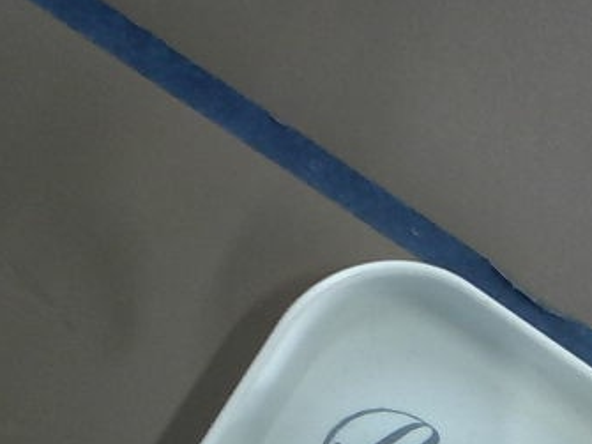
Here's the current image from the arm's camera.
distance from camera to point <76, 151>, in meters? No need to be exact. 0.20 meters.
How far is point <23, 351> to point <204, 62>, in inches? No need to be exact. That's roughly 3 inches.
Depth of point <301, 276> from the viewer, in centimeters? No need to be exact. I'd say 21 centimeters.
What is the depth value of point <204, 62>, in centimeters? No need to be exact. Depth: 20 centimeters.
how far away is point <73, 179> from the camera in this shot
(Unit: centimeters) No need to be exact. Somewhere near 20 centimeters.
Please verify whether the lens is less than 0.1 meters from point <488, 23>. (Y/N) N
